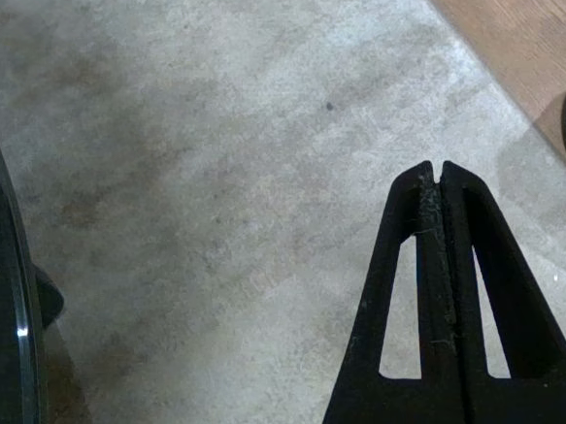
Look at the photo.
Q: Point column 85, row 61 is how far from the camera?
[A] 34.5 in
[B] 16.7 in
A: A
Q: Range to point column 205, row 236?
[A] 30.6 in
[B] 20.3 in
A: A
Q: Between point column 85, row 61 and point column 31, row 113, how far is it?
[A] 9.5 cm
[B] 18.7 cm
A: A
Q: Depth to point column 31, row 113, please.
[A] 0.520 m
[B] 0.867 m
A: B
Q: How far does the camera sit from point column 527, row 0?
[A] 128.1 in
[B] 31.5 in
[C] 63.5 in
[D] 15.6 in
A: B
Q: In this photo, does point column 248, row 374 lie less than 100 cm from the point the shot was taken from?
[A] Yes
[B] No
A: A
